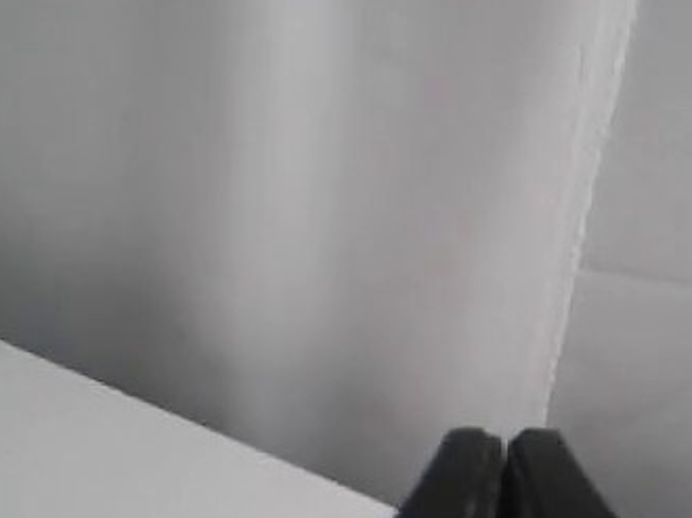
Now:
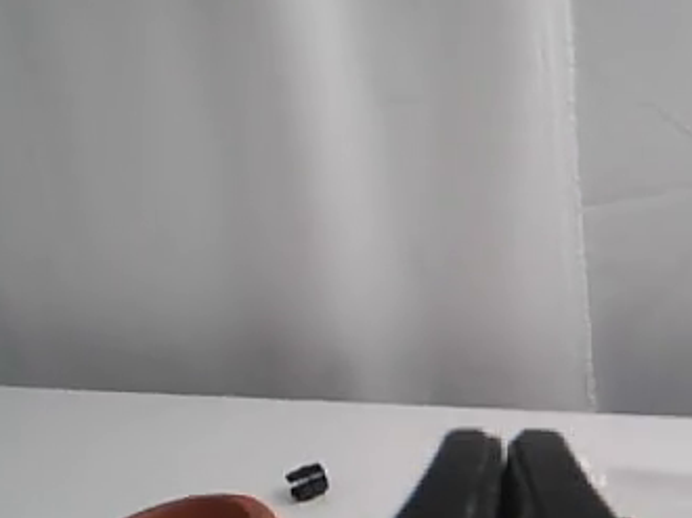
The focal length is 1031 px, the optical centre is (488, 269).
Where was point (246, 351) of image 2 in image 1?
[115, 311]
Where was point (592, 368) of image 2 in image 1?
hidden
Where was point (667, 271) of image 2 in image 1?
[665, 383]
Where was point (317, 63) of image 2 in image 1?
out of view
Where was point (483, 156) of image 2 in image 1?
[465, 170]
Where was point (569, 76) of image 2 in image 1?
[605, 102]
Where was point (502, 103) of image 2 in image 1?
[506, 111]
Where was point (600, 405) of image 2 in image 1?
out of view
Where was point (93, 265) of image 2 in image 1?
out of view
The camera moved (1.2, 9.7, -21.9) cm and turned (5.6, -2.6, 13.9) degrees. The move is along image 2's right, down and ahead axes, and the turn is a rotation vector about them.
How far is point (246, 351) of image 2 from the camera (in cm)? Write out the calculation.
In image 1: (115, 311)
Lens distortion: small
Without the rotation = (115, 311) rotated by (-5.6, 2.6, -13.9) degrees = (195, 493)
Parallax in y = 493 - 351 = 142 px
Pixels from centre = 493 - 269 = 224 px
Depth = (focal length * move down - pixels from centre * move ahead) / parallax = (1031 * 9.7 - 224 * (-21.9)) / 142 = (10000.7 - (-4905.6)) / 142 = 14906.3 / 142 = 105.0 cm
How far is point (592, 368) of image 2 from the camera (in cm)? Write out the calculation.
In image 1: hidden, so can't triangulate
Depth by eye ≈ 88.2 cm
